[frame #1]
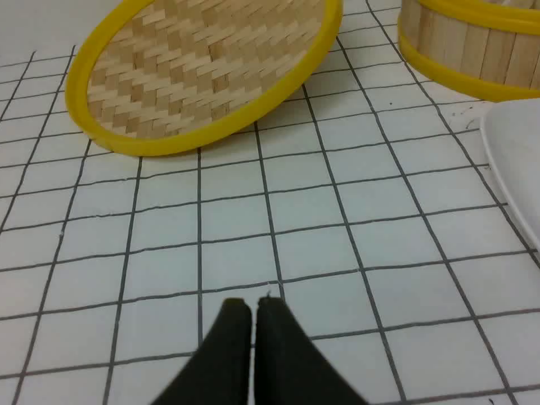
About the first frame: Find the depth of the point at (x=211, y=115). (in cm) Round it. About 40 cm.
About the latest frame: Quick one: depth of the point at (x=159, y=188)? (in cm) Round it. The point at (x=159, y=188) sits about 37 cm away.
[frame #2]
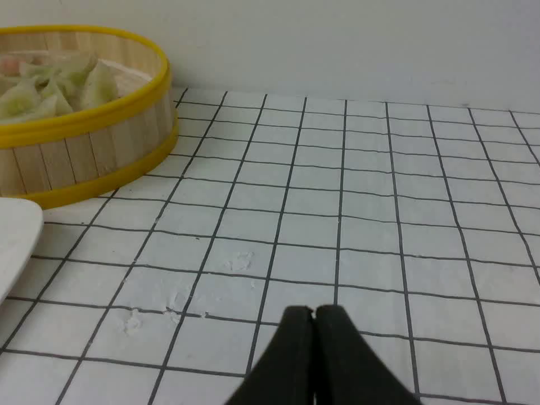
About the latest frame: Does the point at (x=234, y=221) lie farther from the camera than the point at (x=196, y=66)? No
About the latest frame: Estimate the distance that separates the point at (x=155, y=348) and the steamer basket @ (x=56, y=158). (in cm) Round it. The distance is about 18 cm.
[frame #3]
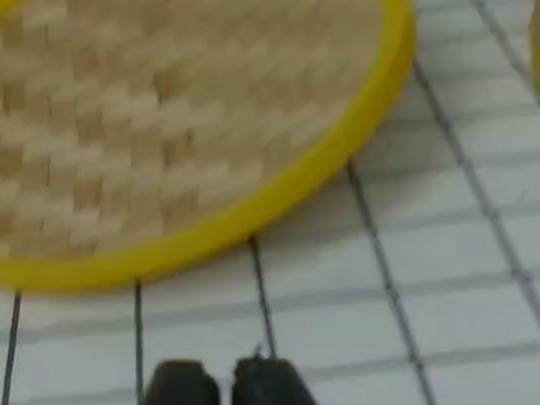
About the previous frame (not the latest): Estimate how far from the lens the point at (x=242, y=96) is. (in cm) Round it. The point at (x=242, y=96) sits about 61 cm away.
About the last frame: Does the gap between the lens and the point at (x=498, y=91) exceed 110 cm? No
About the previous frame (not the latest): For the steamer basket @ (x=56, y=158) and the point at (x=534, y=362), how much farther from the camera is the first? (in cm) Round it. About 11 cm.
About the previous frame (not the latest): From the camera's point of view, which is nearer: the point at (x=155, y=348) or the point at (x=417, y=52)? That would be the point at (x=155, y=348).
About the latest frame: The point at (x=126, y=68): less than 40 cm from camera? No
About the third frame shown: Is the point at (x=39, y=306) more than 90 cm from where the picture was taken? No
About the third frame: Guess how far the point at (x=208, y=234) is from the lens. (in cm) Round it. That's 42 cm.
